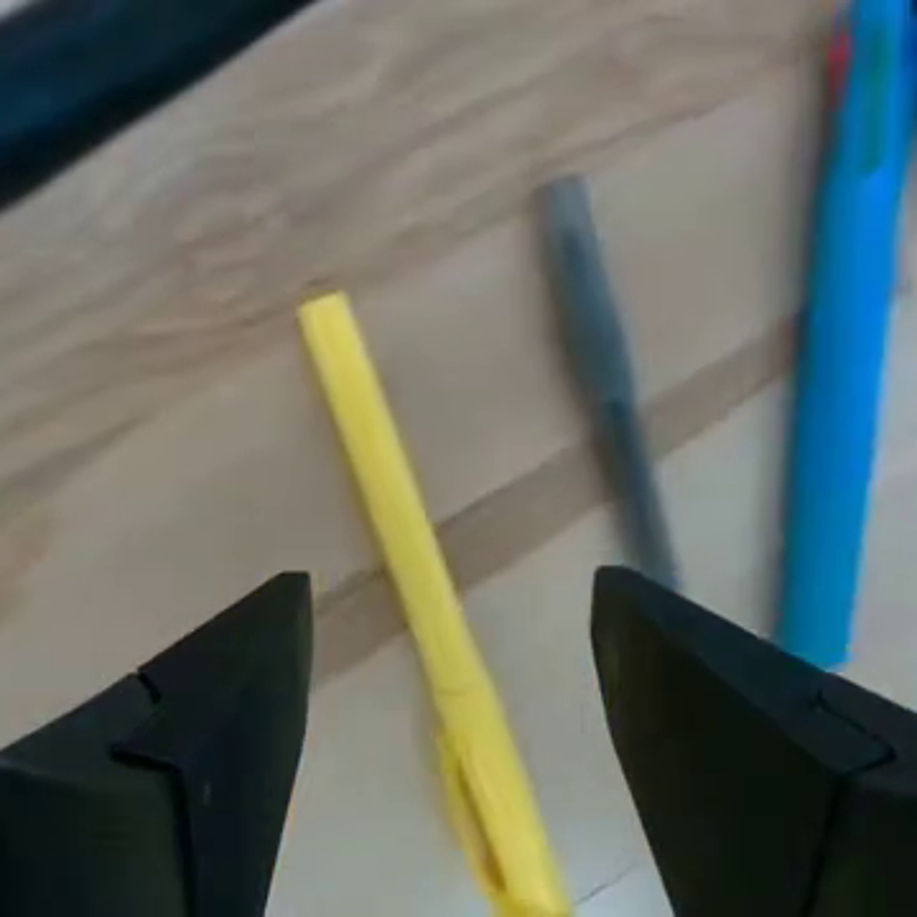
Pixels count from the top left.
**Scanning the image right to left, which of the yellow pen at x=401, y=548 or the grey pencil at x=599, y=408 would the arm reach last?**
The yellow pen

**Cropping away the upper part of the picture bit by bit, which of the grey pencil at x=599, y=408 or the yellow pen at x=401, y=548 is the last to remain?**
The yellow pen

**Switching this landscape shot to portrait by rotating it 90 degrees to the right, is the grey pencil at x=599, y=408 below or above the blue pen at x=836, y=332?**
Above

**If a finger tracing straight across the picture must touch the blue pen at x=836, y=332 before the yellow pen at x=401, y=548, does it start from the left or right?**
Right

